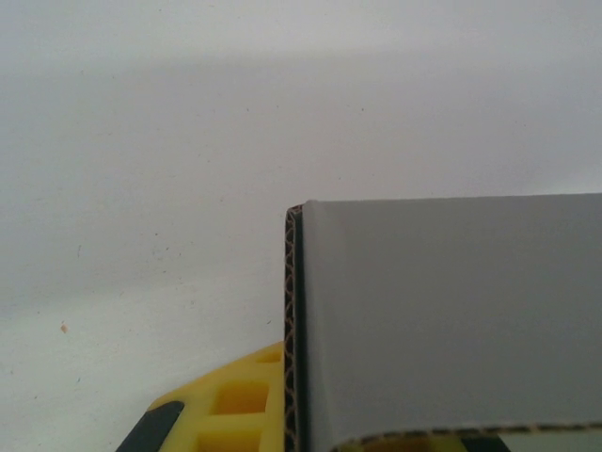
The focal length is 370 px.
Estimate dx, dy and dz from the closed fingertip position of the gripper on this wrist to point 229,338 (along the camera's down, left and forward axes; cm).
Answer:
(2.3, 3.7, 9.6)

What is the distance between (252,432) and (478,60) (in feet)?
1.126

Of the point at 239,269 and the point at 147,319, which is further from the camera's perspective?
the point at 239,269

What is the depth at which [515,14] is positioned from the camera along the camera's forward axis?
344 mm

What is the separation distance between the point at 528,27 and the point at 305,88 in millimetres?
254

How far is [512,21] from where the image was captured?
33.9 cm

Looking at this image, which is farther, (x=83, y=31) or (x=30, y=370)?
(x=83, y=31)

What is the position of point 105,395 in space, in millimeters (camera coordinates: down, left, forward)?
(77, 87, 165)

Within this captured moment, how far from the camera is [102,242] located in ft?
0.594

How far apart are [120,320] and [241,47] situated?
7.01 inches

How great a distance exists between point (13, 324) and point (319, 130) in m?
0.191

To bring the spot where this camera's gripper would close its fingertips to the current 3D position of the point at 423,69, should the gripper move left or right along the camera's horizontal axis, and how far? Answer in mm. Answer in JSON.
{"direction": "right", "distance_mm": 95}

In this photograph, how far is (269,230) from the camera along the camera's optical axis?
211mm

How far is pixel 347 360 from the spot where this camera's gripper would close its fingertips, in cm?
3.1

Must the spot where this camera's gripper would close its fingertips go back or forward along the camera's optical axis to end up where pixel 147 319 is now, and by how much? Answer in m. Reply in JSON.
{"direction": "forward", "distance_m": 0.086}

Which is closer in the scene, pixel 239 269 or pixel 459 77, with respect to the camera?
pixel 239 269

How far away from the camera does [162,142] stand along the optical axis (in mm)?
204

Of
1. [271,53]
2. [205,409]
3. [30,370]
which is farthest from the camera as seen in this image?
[271,53]

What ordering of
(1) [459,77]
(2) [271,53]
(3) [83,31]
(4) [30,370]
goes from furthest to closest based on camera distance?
(1) [459,77] → (2) [271,53] → (3) [83,31] → (4) [30,370]

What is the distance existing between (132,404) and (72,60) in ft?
0.594

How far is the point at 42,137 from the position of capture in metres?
0.185

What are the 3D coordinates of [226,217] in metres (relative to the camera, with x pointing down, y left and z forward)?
(-0.004, 0.040, 0.204)

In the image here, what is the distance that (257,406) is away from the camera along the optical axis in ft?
0.240

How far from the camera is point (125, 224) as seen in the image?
0.613 ft

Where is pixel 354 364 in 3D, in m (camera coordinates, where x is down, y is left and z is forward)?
(0.024, -0.010, 0.064)

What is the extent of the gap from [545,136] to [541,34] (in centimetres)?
11.5

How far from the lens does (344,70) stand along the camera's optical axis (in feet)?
0.851
